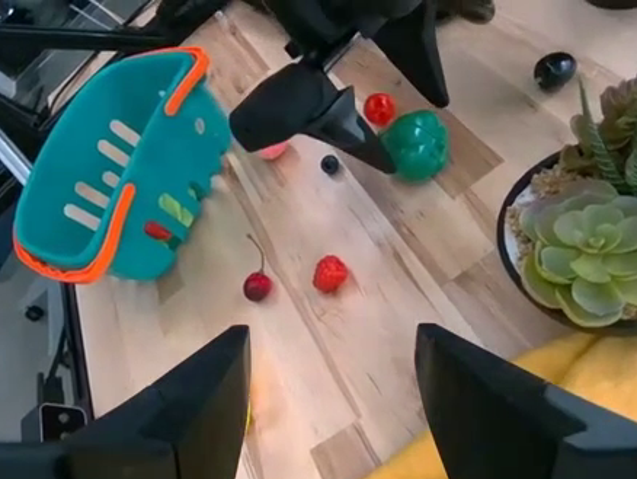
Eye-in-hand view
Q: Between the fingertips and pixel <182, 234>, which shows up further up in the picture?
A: pixel <182, 234>
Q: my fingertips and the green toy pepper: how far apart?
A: 25.0 centimeters
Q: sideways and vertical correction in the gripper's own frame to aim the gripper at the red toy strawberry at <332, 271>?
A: right: 1.8 centimeters and down: 7.1 centimeters
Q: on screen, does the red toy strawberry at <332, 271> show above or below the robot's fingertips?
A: above
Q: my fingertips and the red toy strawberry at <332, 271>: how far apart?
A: 23.6 centimeters
